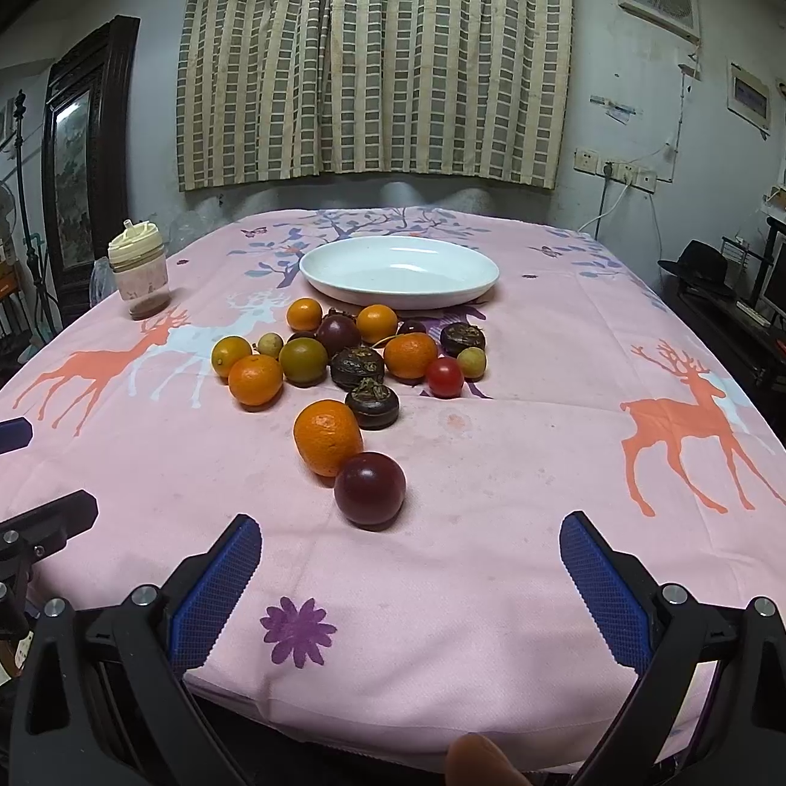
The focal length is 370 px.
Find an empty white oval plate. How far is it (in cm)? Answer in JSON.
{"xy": [398, 271], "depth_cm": 49.7}
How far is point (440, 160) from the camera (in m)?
1.021
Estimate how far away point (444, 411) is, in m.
0.270
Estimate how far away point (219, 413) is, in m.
0.261
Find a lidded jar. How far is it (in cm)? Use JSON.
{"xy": [139, 269], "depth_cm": 35.8}
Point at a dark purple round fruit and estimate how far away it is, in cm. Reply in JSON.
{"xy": [370, 491], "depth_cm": 18.0}
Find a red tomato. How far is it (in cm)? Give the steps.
Location: (444, 378)
Edges: (440, 398), (450, 356)
Size in the image = sqrt((450 - 440)**2 + (398 - 356)**2) = 43 px
Physical size ~ 3.2 cm
Distance = focal length * physical size / size in the image = 370 * 3.2 / 43 = 27.5 cm
